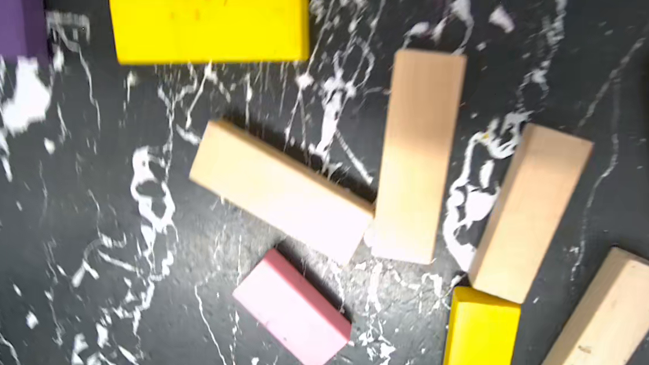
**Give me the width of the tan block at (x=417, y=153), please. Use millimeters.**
30

